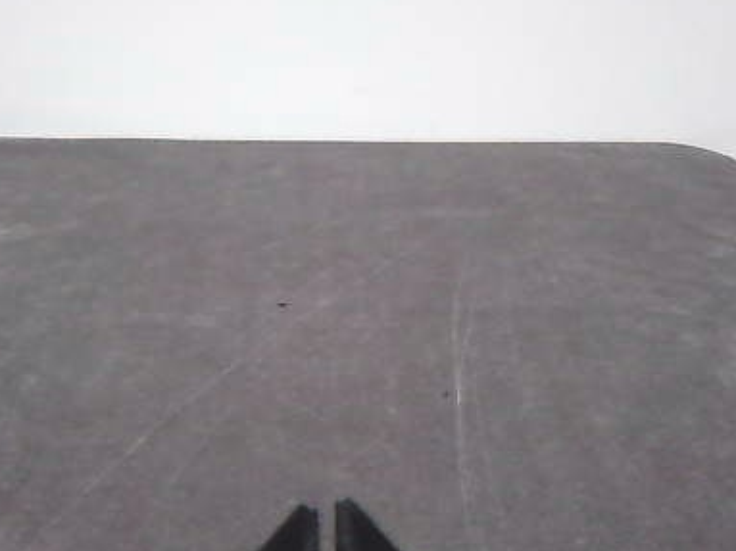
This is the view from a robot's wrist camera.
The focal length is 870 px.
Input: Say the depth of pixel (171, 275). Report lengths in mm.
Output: It's roughly 489 mm from the lens.
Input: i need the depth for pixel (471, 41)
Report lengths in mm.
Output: The depth is 703 mm.
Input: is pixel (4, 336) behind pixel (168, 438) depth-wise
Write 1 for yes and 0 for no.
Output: 1
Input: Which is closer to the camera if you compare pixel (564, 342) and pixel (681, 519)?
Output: That would be pixel (681, 519).
